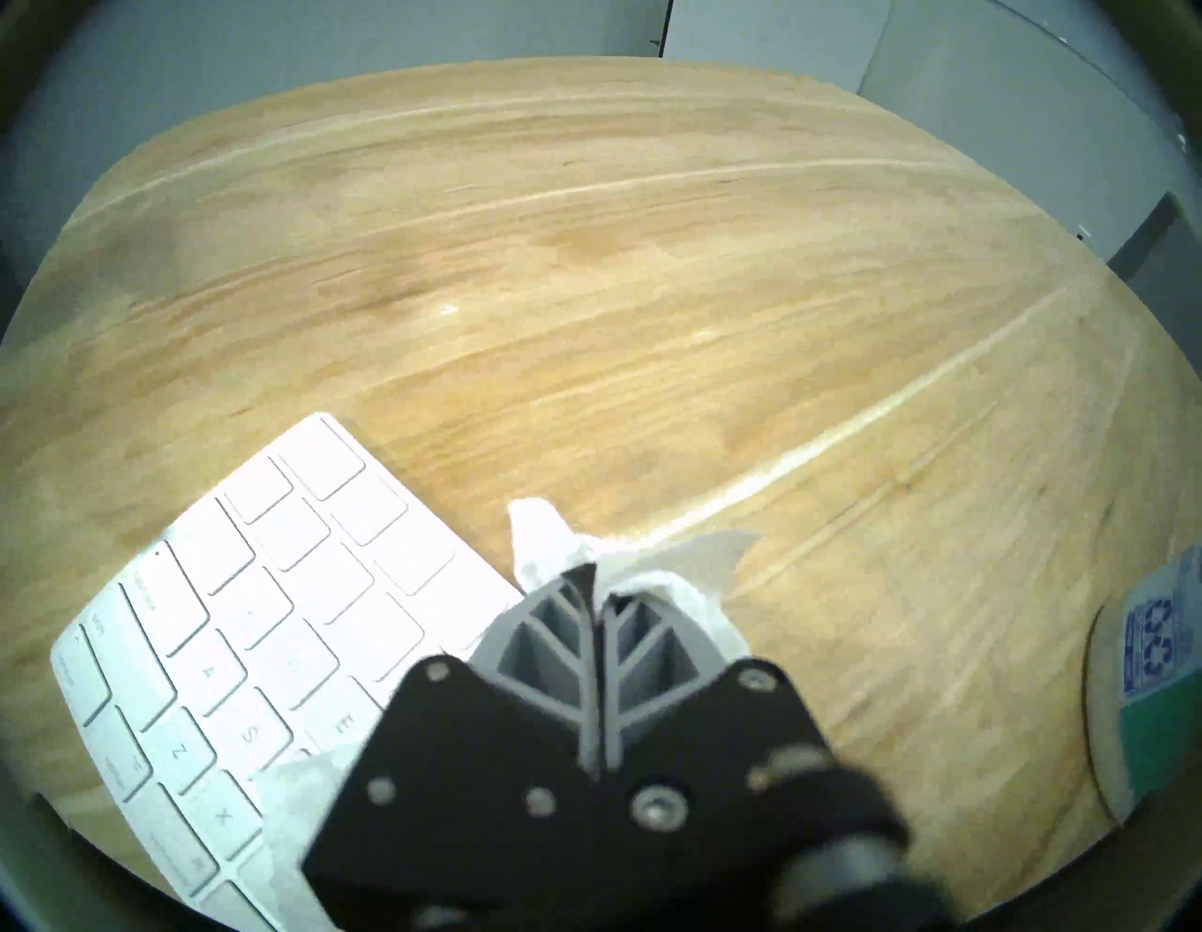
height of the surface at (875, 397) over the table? Its height is 0 millimeters.
